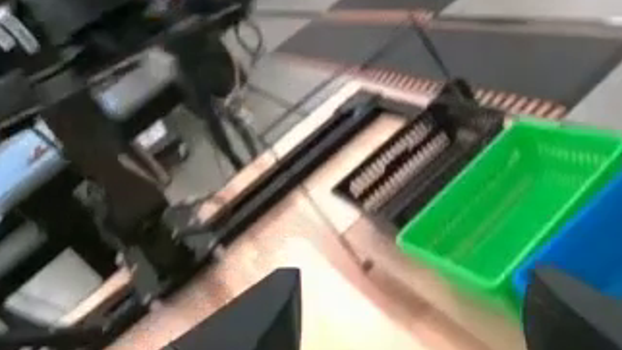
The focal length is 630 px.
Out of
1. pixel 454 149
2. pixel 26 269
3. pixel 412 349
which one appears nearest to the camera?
pixel 412 349

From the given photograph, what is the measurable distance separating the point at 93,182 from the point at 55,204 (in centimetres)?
51.3

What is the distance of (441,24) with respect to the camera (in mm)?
3808

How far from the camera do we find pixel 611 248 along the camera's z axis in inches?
15.27

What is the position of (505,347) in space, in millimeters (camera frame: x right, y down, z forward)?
(138, 122, 432)

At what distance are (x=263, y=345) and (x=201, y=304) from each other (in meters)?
0.769

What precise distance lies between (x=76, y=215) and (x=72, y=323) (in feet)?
1.346

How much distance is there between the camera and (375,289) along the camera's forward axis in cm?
64.7

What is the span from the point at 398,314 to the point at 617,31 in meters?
2.578

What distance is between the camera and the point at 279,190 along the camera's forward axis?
0.936 meters

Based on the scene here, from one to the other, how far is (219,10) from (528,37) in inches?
118.03

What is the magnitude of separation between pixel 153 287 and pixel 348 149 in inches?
13.38

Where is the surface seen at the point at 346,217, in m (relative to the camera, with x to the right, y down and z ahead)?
(0.046, 0.054, 0.784)

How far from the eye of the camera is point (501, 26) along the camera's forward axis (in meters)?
3.352

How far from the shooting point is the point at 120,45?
1.263 ft

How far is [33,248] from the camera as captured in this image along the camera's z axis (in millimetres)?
1244

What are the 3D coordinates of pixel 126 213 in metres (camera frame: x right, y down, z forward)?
(-0.232, 0.050, 0.810)

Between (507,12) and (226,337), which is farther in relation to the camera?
(507,12)

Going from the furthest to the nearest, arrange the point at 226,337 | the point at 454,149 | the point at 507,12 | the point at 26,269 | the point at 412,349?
the point at 507,12
the point at 26,269
the point at 454,149
the point at 412,349
the point at 226,337

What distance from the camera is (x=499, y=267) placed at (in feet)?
1.602

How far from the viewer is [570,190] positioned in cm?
49.7

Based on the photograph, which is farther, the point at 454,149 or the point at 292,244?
the point at 292,244

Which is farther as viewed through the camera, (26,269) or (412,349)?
(26,269)
